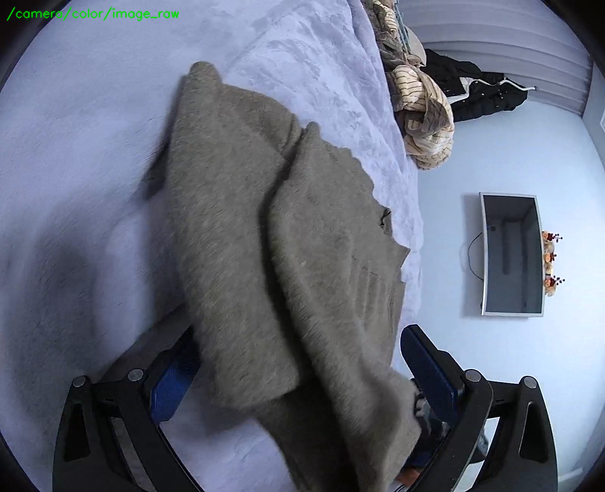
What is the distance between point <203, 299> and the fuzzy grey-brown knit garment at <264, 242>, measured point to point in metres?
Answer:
0.043 m
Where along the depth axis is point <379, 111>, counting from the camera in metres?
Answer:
0.333 m
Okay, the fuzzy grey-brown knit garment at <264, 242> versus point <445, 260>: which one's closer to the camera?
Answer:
the fuzzy grey-brown knit garment at <264, 242>
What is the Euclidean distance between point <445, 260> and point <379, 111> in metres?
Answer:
1.152 m
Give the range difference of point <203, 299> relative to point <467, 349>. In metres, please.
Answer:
-0.950 m
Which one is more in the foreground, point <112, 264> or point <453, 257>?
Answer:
point <112, 264>
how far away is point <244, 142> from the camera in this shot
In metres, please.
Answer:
0.119 m
